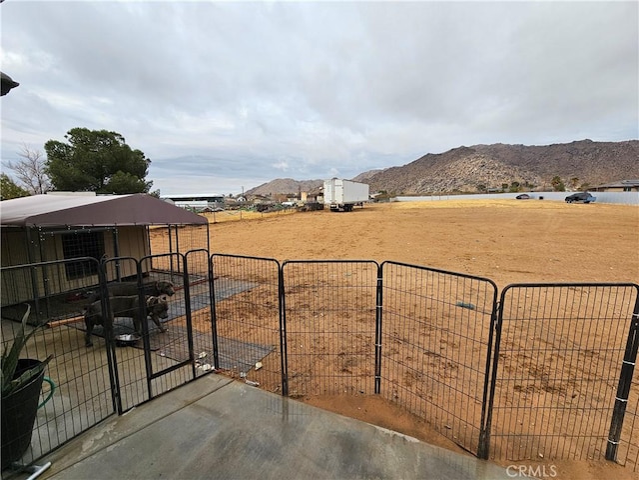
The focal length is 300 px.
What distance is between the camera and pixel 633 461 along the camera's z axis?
95.6 inches

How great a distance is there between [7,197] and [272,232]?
53.0 feet

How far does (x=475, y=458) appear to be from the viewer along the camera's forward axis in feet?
7.74

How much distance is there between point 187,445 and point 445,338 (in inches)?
147

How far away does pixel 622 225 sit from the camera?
56.4 feet

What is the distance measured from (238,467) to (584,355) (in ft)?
15.4

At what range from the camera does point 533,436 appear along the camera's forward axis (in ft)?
8.76

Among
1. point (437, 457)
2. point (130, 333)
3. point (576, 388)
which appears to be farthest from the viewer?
point (130, 333)

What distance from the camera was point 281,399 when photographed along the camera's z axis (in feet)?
10.00

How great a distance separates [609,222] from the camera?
1847cm

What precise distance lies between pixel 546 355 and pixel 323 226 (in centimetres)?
1786

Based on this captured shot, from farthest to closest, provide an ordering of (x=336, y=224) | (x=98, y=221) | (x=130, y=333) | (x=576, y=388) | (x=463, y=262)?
(x=336, y=224) > (x=463, y=262) > (x=98, y=221) > (x=130, y=333) > (x=576, y=388)

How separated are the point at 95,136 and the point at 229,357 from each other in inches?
1132

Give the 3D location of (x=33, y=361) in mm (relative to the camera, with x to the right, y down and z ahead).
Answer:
(-2522, 1070, 2635)

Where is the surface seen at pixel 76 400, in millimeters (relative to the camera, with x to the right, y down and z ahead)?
(-2474, 1631, 3041)

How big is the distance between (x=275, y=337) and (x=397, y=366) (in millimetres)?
1874

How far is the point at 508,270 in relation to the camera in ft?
29.3

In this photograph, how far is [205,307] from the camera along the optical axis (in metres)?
6.20

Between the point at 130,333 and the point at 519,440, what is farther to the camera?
the point at 130,333

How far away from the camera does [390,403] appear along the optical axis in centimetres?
308

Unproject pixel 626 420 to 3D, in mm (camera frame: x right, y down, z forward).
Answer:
(2994, 1757, 2914)

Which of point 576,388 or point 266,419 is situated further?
point 576,388
